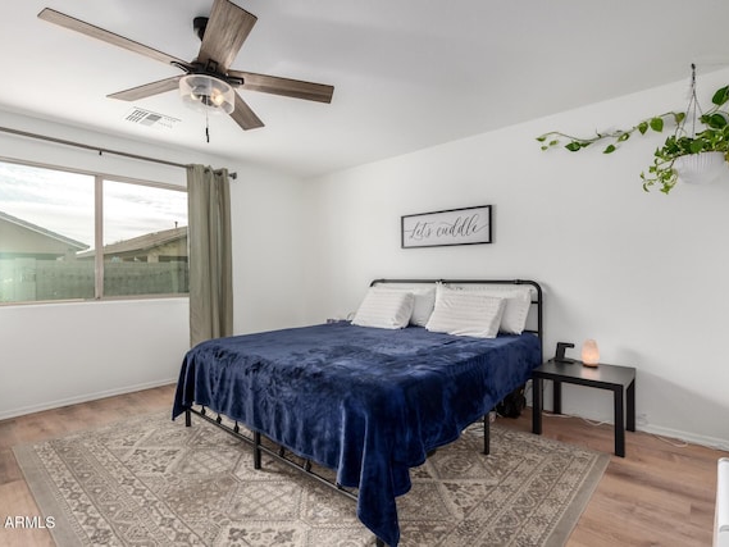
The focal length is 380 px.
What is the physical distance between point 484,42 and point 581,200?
1525 millimetres

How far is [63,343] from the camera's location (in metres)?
3.54

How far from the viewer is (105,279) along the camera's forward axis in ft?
12.6

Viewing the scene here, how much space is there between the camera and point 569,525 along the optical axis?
175cm

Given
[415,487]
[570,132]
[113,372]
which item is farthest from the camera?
[113,372]

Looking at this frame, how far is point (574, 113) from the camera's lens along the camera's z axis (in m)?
3.09

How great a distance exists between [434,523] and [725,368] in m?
2.22

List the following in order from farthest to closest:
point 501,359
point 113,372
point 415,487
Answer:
point 113,372, point 501,359, point 415,487

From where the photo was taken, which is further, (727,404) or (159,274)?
(159,274)

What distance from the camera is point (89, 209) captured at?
12.3 ft

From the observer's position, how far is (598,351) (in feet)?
9.64

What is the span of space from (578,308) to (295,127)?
291 centimetres

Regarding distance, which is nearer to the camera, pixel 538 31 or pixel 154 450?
pixel 538 31

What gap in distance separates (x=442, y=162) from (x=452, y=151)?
0.15m

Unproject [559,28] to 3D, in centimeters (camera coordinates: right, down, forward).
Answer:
(108, -135, 208)

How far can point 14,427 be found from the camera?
3.06 m

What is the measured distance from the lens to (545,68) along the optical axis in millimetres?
2487

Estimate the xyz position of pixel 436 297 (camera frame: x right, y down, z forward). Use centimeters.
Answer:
(70, 23, 366)

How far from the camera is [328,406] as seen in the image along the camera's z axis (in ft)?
5.95

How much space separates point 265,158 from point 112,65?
80.6 inches

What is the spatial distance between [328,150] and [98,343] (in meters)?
2.99

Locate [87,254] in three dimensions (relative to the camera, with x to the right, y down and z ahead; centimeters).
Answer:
(-267, -19, 376)

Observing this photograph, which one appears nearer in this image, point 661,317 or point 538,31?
point 538,31
